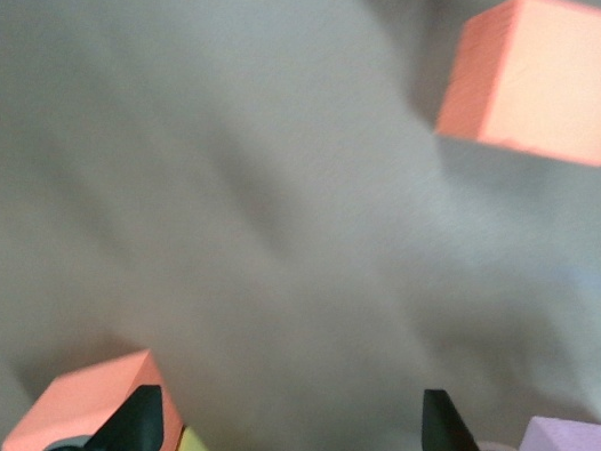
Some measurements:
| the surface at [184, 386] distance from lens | 28.1 cm. |
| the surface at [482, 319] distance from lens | 27.4 cm. |
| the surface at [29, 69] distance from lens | 23.5 cm. |
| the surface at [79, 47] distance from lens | 23.3 cm. |
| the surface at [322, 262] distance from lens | 26.3 cm. |
